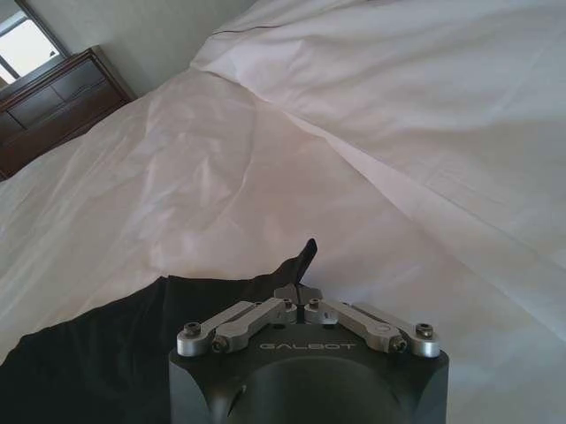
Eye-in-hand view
Tell me: the point at (389, 233) or the point at (90, 18), which is nearer the camera?
(A) the point at (389, 233)
(B) the point at (90, 18)
Answer:
A
What's the camera's distance to the point at (219, 243)?
(A) 49.6 cm
(B) 34.4 cm
Answer:
B
whats closer to the camera the point at (268, 161) or the point at (432, 273)
(A) the point at (432, 273)
(B) the point at (268, 161)
Answer:
A
Assess if the point at (93, 71) is at a larger distance from the camera than the point at (311, 218).
(A) No
(B) Yes
Answer:
B
Distance from the point at (90, 18) to the point at (389, 233)?
(A) 731.5 cm
(B) 495.3 cm
(C) 227.0 cm
(D) 335.3 cm
Answer:
D
